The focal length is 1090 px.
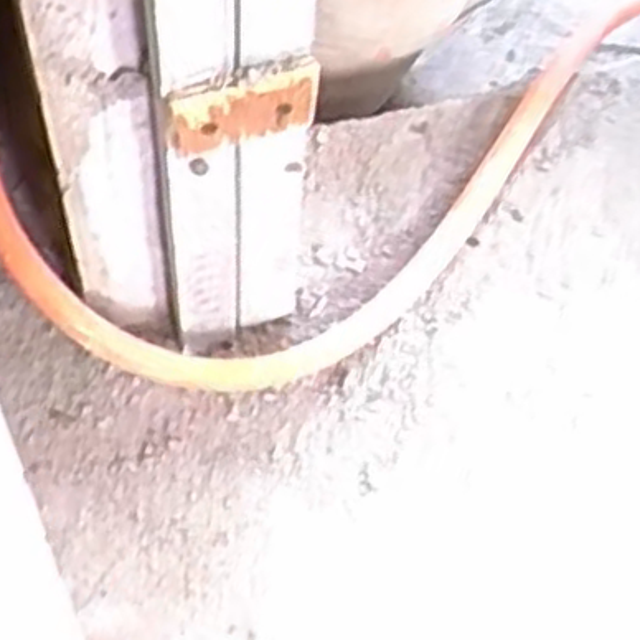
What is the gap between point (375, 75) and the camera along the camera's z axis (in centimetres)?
95.5

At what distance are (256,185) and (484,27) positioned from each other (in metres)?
0.591

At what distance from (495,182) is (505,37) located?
0.370 meters

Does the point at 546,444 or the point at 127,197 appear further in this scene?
the point at 546,444

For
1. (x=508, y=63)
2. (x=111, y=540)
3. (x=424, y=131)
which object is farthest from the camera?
(x=508, y=63)

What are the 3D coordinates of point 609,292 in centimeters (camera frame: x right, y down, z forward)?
(18.4, -1.8, 71.9)

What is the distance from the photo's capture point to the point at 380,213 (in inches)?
29.18

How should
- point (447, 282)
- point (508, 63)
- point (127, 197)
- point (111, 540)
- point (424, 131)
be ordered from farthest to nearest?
point (508, 63) > point (424, 131) > point (447, 282) > point (111, 540) > point (127, 197)

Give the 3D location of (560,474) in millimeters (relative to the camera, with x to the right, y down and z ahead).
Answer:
(139, 89, 659)

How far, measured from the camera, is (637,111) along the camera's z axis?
802mm

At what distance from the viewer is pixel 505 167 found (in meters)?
0.762

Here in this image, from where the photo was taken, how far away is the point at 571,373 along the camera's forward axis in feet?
2.257

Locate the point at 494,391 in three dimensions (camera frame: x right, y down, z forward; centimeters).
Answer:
(10.4, 4.2, 67.3)

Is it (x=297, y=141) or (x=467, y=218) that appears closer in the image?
(x=297, y=141)

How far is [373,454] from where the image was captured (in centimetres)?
65.3

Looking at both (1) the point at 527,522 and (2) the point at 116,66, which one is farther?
(1) the point at 527,522

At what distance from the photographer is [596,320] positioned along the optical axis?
2.314 feet

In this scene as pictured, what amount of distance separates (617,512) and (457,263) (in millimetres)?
179

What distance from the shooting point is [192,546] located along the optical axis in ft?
2.025

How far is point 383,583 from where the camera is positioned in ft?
2.029

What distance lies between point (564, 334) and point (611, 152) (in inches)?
6.27

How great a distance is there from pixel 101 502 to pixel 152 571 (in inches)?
1.98

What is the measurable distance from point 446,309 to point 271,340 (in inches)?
4.44
